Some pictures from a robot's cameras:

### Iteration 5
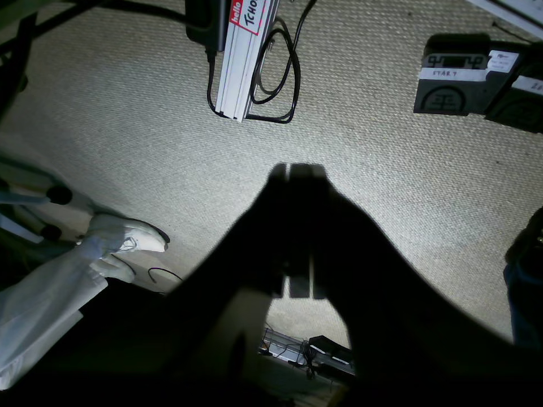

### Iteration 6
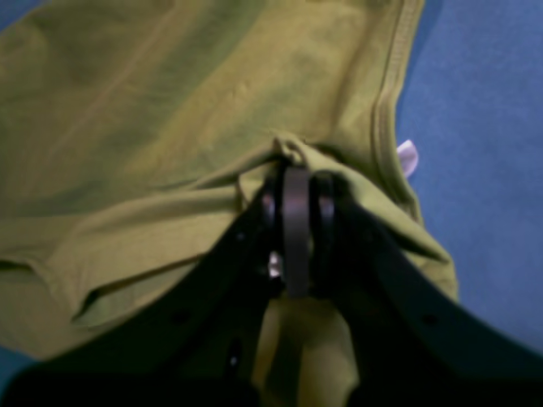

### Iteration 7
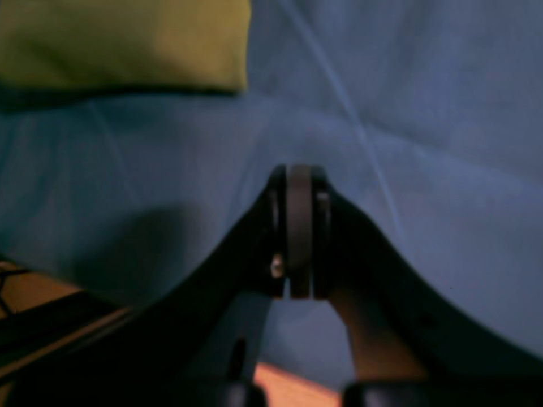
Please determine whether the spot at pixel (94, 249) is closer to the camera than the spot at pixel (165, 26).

no

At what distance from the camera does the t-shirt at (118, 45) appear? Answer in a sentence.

The t-shirt at (118, 45) sits 19 cm from the camera.

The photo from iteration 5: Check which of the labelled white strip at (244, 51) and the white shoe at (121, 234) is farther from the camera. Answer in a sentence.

Of the labelled white strip at (244, 51) and the white shoe at (121, 234), the one farther from the camera is the white shoe.

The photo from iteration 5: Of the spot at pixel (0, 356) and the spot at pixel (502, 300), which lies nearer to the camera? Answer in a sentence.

Looking at the spot at pixel (0, 356) and the spot at pixel (502, 300), what sits nearer the lens is the spot at pixel (502, 300).

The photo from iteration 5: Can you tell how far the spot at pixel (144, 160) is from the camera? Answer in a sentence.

Measured from the camera, the spot at pixel (144, 160) is 94 cm away.

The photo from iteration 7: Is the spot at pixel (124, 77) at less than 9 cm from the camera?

no

